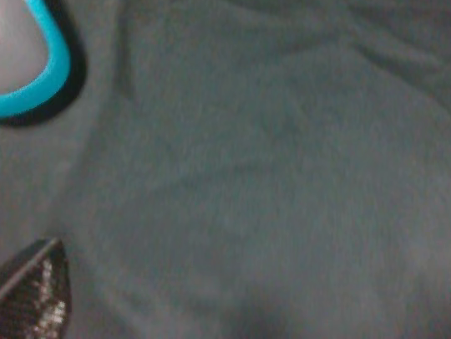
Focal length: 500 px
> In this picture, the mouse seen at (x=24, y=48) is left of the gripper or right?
Left for the mouse seen at (x=24, y=48).
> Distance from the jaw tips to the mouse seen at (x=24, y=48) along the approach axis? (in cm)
11.4 cm more.
